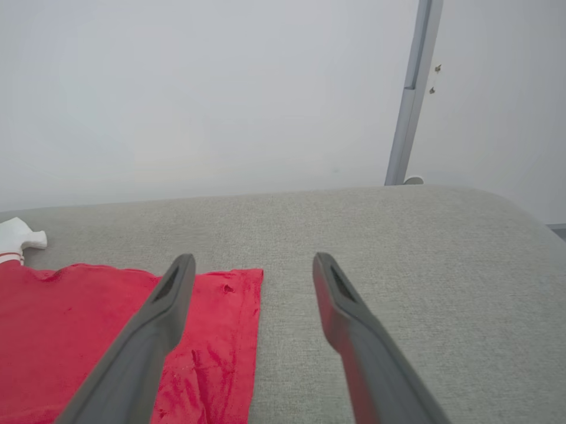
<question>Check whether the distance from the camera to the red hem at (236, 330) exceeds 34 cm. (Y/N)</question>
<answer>N</answer>
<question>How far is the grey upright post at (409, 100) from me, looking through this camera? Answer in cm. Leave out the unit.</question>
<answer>58</answer>
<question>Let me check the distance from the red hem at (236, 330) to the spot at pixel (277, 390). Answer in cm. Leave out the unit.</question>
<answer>5</answer>
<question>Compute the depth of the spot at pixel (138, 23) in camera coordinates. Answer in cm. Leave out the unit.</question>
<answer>42</answer>
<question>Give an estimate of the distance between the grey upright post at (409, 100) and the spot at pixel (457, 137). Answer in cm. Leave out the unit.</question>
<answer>16</answer>
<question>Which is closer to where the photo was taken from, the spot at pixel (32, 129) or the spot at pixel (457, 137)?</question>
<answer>spot at pixel (32, 129)</answer>
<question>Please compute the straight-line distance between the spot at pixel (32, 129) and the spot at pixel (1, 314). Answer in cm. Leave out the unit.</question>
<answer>41</answer>
